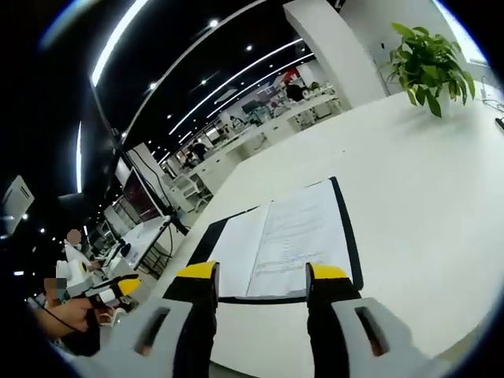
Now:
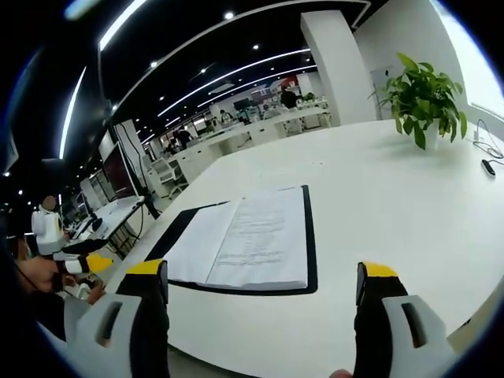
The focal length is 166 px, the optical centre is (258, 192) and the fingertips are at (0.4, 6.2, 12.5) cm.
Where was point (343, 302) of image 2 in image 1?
[391, 296]
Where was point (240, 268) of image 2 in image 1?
[281, 276]
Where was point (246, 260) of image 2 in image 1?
[286, 266]
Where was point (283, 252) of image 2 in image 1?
[323, 252]
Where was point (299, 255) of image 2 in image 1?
[341, 253]
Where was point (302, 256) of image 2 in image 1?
[343, 253]
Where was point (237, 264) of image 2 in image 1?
[277, 272]
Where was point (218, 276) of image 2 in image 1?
[258, 287]
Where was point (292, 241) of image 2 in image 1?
[330, 239]
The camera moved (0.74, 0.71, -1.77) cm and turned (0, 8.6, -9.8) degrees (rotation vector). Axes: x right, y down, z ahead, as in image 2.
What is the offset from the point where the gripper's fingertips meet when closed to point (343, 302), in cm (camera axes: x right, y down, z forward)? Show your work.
Same point in image 1: (391, 296)
Lens distortion: too large to triangulate
Depth ≈ 16.9 cm
Right of the camera ≈ 11.7 cm
Down from the camera ≈ 15.2 cm
Offset = (right, down, depth) − fingertips = (11.7, 15.2, 16.9) − (0.4, 6.2, 12.5) = (11.3, 9.0, 4.4) cm
Between the fingers? no
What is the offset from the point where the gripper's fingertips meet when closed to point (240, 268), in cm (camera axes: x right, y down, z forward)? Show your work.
Same point in image 1: (281, 276)
Lens distortion: small
With the camera's turn undone = (281, 276) rotated by (0, -8.6, 9.8) degrees = (242, 276)
Parallax in y = 276 − 268 = 8 px, too small to triangulate
Depth ≈ 27.7 cm
Right of the camera ≈ -3.3 cm
Down from the camera ≈ 13.8 cm
Offset = (right, down, depth) − fingertips = (-3.3, 13.8, 27.7) − (0.4, 6.2, 12.5) = (-3.7, 7.6, 15.2) cm
Between the fingers? no
